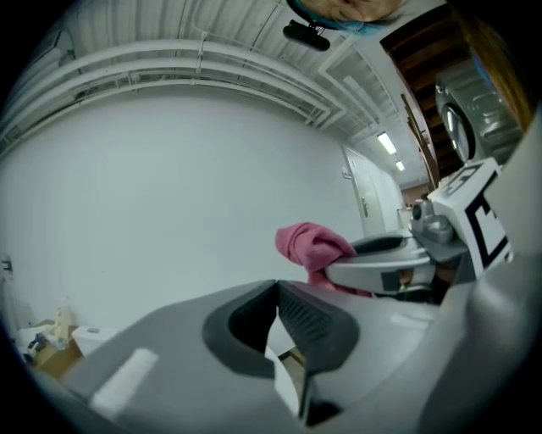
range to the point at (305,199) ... 50 inches
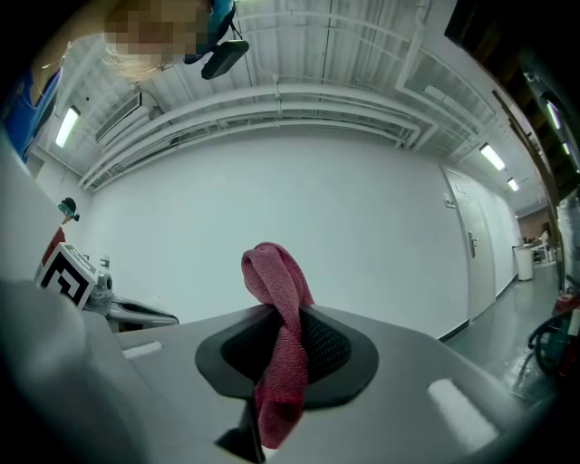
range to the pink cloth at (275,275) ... 4 inches
